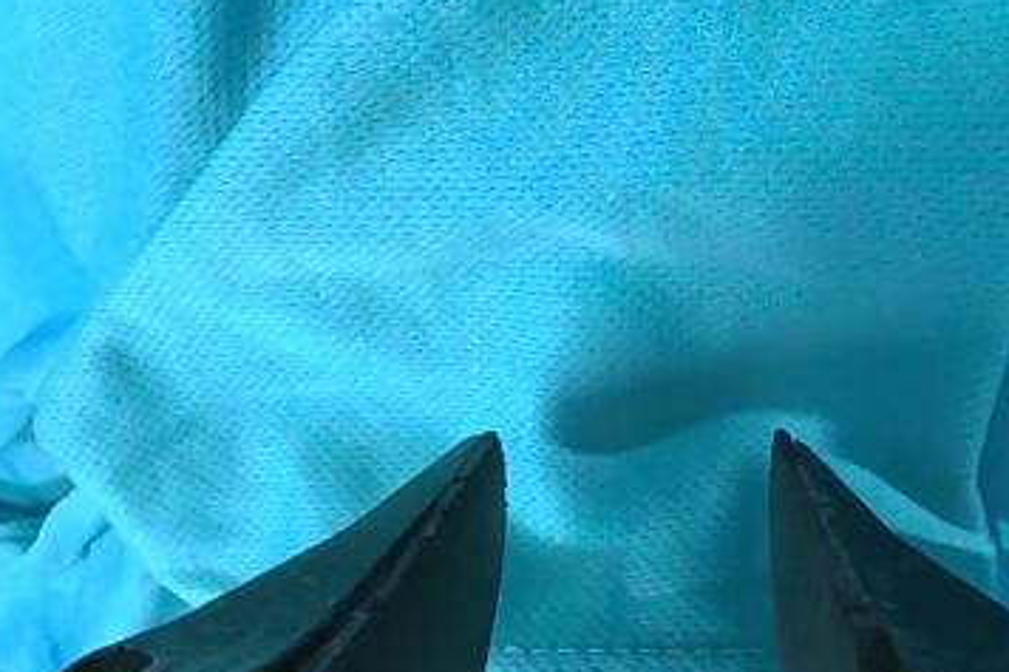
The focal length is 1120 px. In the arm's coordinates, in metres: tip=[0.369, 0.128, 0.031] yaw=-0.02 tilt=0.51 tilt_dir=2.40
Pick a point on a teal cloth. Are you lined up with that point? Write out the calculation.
Teal cloth: at (993, 72)
Spot straight below the gripper: (632, 461)
Gap right in the image ≈ 0.038 m
Gap up in the image ≈ 0.054 m
Image right, in the arm's axes = (cos(yaw), sin(yaw)) = (cos(-0.02), sin(-0.02)) = (1.000, -0.020)
Image up, in the arm's axes = (-sin(yaw), cos(yaw)) = (0.020, 1.000)
Move = gap right × image right + gap up × image up = 0.038 × (1.000, -0.020) + 0.054 × (0.020, 1.000) = (0.039, 0.053) m
Goal = tip + move = (0.369, 0.128) + (0.039, 0.053) = (0.408, 0.181) m
Distance to move = √(0.039² + 0.053²) = 0.066 m
Lined up (within 0.02 m)? 0.066 ≥ 0.02, so no
